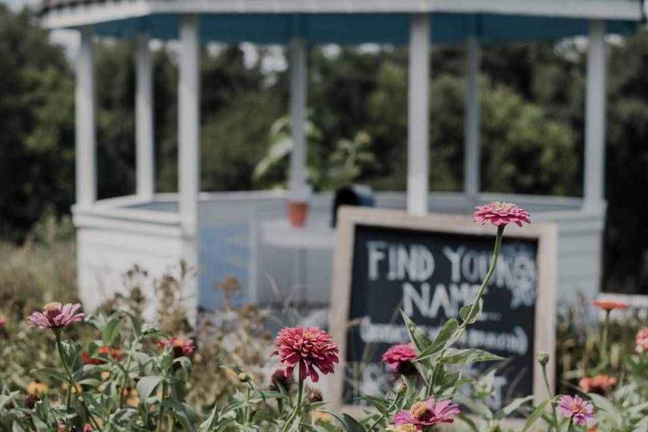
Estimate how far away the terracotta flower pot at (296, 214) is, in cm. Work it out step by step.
Edges: (297, 200), (297, 227)
True span ≈ 23.8 cm
Span in pixels = 227 - 200 = 27 px
Focal length ≈ 1520 px
Depth = focal length * true span / span in pixels = 1520 * 23.8 / 27 = 1339.9 cm
